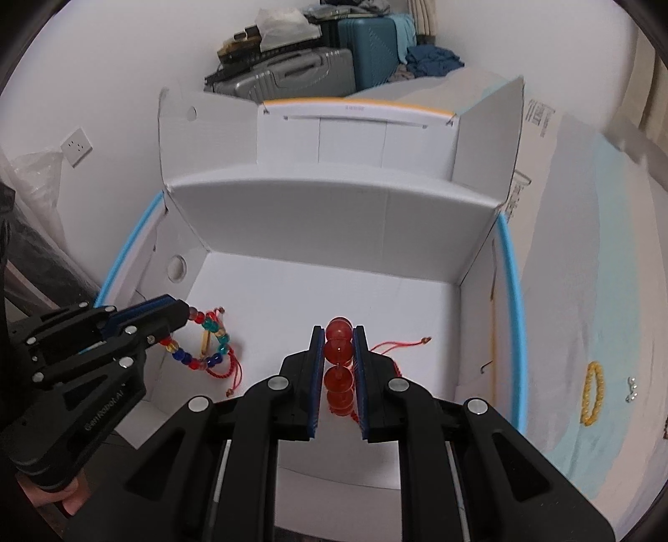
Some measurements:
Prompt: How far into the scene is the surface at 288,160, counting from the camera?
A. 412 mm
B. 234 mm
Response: A

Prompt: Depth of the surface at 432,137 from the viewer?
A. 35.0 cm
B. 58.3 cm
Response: A

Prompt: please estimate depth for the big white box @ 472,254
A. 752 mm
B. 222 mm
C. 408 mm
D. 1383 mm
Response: B

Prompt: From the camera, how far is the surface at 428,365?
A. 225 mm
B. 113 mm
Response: A

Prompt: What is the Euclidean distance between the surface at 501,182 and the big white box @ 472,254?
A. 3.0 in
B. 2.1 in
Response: A

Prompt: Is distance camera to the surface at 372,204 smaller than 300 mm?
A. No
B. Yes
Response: B

